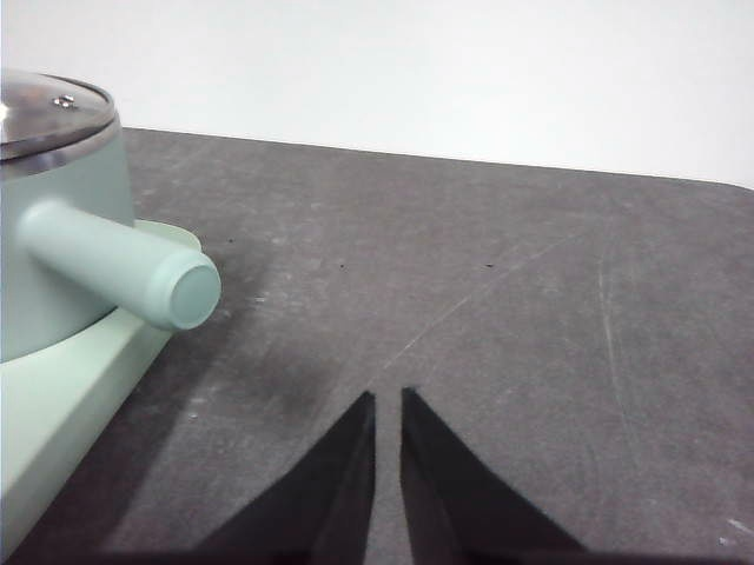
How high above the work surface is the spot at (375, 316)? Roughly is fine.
0 inches.

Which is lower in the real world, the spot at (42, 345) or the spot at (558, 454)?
The spot at (558, 454).

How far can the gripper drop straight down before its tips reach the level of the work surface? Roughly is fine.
5 inches.

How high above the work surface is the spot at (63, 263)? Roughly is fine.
4 inches.

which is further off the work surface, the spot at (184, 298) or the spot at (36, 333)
The spot at (184, 298).

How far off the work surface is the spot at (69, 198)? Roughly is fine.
5 inches.

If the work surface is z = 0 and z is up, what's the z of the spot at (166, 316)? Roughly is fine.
4 inches.

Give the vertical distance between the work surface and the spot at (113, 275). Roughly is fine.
4 inches.

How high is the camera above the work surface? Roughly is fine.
9 inches.

